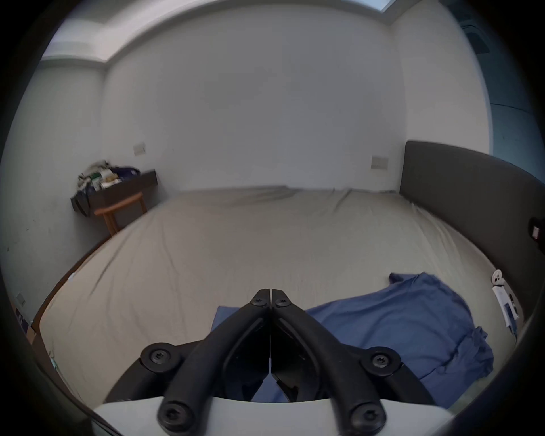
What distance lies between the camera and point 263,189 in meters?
1.197

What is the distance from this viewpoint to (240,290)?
1.270 feet

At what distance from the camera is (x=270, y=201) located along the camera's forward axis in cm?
97.1

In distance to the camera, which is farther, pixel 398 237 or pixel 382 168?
pixel 382 168

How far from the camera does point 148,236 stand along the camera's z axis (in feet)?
2.027

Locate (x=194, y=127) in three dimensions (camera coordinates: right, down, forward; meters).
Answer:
(-0.637, -0.745, 1.073)

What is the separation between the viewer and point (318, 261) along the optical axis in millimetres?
484

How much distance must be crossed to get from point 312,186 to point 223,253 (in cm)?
94.8

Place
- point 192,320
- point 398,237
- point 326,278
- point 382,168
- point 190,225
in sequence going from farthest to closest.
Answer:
point 382,168, point 190,225, point 398,237, point 326,278, point 192,320

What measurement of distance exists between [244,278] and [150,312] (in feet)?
0.921

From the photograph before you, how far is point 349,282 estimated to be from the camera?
0.394 metres

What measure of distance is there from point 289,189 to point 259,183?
0.804 ft

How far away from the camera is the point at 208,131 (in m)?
1.090

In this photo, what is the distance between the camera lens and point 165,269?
0.439 meters

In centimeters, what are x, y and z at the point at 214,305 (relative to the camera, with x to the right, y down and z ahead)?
(-14.1, 21.0, 33.9)

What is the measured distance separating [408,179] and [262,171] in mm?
1229

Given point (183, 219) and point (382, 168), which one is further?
point (382, 168)

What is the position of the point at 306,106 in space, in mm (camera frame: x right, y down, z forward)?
(251, -827, 985)

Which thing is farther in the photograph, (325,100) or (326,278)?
(325,100)

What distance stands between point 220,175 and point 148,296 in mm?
1081

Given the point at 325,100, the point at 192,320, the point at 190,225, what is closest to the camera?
the point at 192,320

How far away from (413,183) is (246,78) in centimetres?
153.6

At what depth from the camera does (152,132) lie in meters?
1.077
